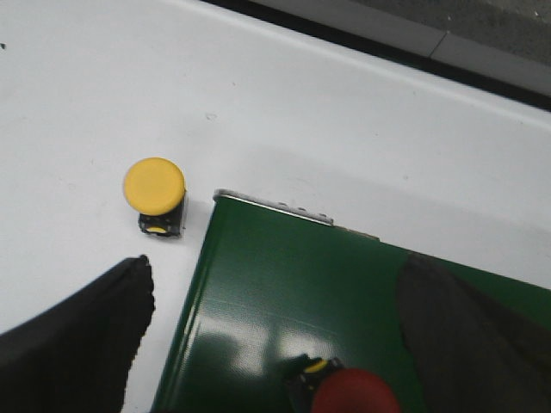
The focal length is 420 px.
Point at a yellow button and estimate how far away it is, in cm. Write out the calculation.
Position in the image: (153, 181)
Edge pixels: (124, 186), (184, 186)
Span in pixels = 184 - 124 = 60 px
Real span ~ 3.7 cm
Depth = focal length * real span / span in pixels = 420 * 3.7 / 60 = 25.9 cm
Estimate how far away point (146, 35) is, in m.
0.39
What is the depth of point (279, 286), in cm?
26.3
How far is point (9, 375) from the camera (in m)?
0.06
